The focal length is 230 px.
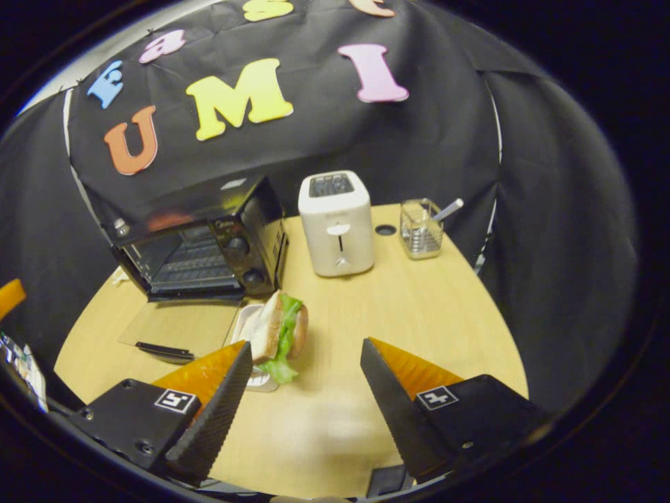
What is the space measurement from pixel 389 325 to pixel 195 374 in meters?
0.276

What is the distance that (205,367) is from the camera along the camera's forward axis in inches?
3.56

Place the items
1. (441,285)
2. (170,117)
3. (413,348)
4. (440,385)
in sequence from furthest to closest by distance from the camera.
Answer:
(170,117) > (441,285) > (413,348) > (440,385)

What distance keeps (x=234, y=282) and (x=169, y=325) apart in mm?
180

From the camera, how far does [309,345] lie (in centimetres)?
29.2

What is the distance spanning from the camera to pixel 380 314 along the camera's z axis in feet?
1.073

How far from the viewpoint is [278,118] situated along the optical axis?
1.864 ft

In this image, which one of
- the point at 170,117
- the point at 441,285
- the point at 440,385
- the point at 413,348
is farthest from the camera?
the point at 170,117

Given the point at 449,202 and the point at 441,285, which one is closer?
the point at 441,285

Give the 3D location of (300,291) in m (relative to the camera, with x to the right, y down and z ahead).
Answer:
(-0.060, 0.081, 0.389)

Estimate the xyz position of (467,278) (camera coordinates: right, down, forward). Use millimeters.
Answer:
(245, 52, 357)

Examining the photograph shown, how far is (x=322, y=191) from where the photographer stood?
15.39 inches

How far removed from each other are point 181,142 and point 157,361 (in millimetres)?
771

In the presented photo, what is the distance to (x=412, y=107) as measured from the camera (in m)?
0.544

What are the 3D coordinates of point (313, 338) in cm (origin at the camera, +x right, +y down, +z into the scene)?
(-2.8, 14.2, 30.2)

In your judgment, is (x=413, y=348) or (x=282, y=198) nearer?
(x=413, y=348)

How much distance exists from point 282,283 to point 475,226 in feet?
2.685

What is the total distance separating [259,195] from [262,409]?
1.288 feet

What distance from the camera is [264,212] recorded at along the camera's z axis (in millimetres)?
391

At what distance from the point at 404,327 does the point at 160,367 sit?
16.48 inches

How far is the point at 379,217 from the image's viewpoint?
0.573 meters

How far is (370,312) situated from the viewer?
33.2 centimetres

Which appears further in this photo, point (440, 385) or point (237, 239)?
point (237, 239)
